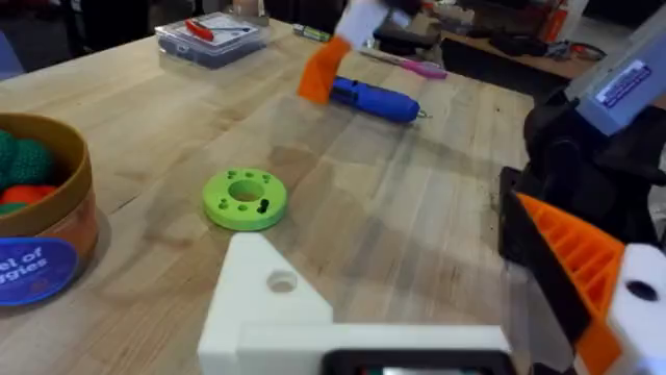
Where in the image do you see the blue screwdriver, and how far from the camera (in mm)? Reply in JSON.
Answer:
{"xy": [376, 101], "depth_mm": 626}

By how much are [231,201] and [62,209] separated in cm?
15.4

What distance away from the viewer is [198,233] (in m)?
0.372

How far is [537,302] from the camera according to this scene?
0.380 m

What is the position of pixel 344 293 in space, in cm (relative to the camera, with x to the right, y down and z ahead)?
(1.4, 9.4, 34.9)

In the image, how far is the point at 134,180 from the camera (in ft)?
1.361

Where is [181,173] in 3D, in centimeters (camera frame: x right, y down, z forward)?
(-17.2, -2.1, 43.9)

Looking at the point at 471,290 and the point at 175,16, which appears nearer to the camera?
the point at 471,290

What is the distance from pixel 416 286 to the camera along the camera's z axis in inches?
14.57

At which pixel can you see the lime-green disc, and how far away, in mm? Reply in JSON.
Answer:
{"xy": [247, 198], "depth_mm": 421}

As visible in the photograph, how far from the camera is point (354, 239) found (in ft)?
1.335

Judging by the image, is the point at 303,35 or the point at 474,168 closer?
the point at 474,168

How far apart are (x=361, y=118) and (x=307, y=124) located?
102mm

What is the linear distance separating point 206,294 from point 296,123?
1.070 ft

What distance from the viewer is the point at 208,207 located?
0.383 metres

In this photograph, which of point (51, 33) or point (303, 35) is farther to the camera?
point (51, 33)

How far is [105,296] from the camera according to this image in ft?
0.994

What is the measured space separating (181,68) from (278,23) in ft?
1.274

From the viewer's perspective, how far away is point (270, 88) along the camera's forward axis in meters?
0.663
